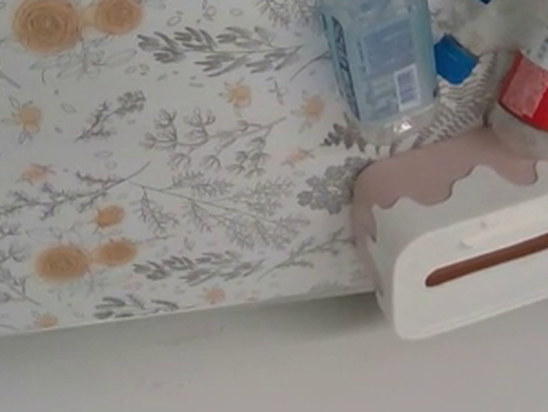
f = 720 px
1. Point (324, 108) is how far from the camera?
roughly 51.2 centimeters
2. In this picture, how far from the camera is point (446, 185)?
roughly 52.7 centimeters
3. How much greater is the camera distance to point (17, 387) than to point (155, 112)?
roughly 12.2 centimeters
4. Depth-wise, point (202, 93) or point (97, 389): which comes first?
point (202, 93)
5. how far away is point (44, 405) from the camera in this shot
roughly 58.5 centimeters
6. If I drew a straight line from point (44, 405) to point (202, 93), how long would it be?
roughly 29.5 centimeters
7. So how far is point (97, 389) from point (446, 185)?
roughly 32.8 centimeters
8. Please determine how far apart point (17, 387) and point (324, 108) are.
roughly 33.8 centimeters
